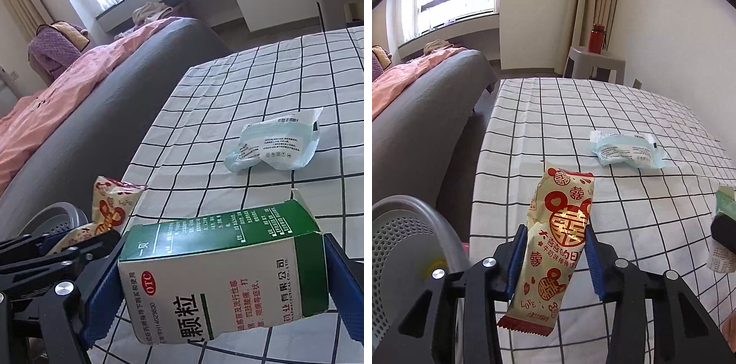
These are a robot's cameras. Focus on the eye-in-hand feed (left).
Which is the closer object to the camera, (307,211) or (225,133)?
(307,211)

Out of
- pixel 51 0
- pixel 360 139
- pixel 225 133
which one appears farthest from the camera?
pixel 51 0

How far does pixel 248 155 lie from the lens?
0.260 meters

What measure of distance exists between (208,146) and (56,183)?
384 millimetres

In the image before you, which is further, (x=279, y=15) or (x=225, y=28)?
(x=225, y=28)

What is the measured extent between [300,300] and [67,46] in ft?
6.982

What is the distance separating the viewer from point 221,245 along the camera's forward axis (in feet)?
0.314

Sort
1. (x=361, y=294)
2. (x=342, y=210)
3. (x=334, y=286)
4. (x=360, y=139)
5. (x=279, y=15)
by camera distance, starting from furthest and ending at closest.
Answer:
1. (x=279, y=15)
2. (x=360, y=139)
3. (x=342, y=210)
4. (x=334, y=286)
5. (x=361, y=294)

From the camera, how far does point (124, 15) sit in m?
2.147

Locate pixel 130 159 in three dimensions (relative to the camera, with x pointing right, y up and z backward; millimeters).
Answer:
(-140, 59, -699)

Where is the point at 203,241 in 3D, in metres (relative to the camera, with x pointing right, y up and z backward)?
(0.008, -0.023, -0.101)

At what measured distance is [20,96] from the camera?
2.152 meters

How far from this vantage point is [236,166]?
0.863 ft

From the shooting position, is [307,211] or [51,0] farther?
[51,0]

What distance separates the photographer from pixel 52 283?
0.424 feet

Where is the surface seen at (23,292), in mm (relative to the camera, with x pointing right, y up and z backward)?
(-88, -59, -116)

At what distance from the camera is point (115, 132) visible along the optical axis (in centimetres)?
67.1

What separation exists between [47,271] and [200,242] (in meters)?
0.095

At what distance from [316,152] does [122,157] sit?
534 mm

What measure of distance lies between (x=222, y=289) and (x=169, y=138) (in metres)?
0.315

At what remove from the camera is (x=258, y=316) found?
3.52 inches

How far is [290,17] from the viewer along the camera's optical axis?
1497mm

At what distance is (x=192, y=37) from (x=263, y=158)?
914 mm
